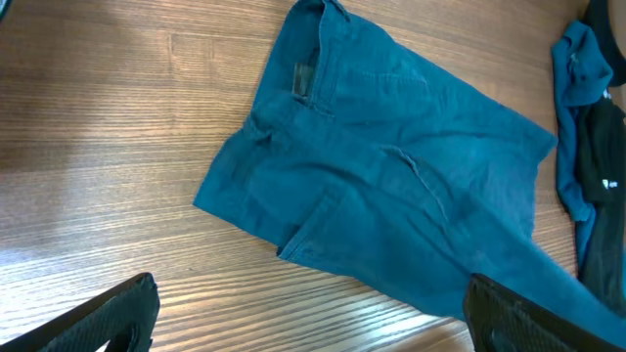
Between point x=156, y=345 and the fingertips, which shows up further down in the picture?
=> Point x=156, y=345
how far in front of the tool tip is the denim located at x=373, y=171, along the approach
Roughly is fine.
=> 255 mm
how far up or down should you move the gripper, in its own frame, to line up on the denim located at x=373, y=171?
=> Down: 80 mm
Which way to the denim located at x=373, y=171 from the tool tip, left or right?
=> Right
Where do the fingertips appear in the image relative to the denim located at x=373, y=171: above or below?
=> Below
